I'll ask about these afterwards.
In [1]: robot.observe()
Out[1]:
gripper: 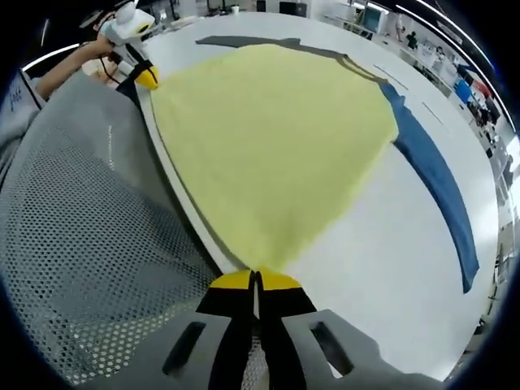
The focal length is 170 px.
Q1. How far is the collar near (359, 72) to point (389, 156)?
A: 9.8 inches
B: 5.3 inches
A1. A: 9.8 inches

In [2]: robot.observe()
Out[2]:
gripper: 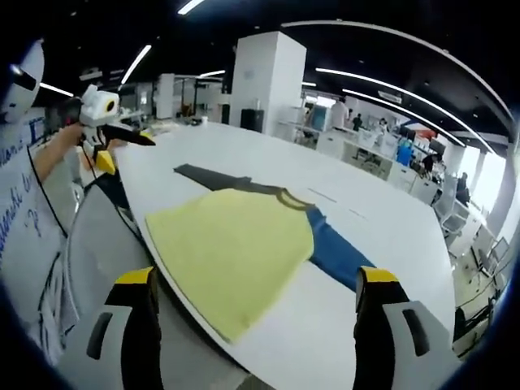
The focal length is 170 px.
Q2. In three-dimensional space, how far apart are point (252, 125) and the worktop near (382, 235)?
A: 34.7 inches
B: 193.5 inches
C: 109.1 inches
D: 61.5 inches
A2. C: 109.1 inches

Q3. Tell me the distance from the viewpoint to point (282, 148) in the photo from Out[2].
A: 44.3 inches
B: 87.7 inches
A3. A: 44.3 inches

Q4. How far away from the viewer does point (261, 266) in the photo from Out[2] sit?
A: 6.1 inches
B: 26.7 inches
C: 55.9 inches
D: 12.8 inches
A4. D: 12.8 inches

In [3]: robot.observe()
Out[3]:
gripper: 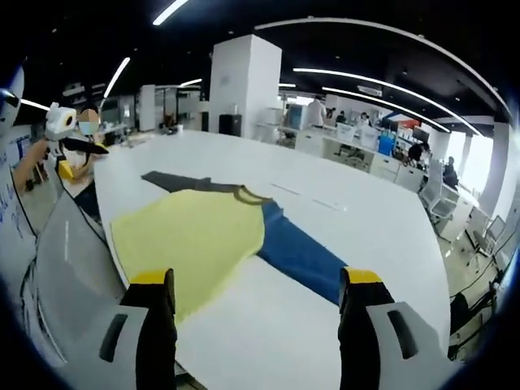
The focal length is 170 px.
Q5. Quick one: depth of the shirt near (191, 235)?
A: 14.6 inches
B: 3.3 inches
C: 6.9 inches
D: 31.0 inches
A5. A: 14.6 inches

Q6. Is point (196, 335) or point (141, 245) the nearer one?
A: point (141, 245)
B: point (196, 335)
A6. B: point (196, 335)

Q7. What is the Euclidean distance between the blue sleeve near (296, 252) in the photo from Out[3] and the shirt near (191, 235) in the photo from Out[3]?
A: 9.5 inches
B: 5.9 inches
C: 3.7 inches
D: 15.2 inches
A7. A: 9.5 inches

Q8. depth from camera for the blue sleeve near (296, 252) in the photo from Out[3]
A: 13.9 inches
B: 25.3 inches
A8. A: 13.9 inches

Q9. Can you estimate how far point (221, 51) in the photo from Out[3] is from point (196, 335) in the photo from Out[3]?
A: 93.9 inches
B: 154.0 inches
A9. B: 154.0 inches

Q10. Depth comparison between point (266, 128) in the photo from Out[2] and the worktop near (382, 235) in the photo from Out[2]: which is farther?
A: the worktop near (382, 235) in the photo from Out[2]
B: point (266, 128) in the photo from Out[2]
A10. B: point (266, 128) in the photo from Out[2]

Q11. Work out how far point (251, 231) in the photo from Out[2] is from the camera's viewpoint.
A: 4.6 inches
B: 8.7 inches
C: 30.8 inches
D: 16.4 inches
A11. D: 16.4 inches

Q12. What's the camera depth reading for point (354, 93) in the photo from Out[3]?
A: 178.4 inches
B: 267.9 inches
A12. A: 178.4 inches

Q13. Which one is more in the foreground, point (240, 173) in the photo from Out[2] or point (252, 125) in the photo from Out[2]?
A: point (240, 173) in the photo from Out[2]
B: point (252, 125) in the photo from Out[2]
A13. A: point (240, 173) in the photo from Out[2]

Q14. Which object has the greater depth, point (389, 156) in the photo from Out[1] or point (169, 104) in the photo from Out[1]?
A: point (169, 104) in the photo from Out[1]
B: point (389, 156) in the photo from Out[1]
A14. A: point (169, 104) in the photo from Out[1]

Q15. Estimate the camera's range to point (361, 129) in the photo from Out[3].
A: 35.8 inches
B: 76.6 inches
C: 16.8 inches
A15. B: 76.6 inches

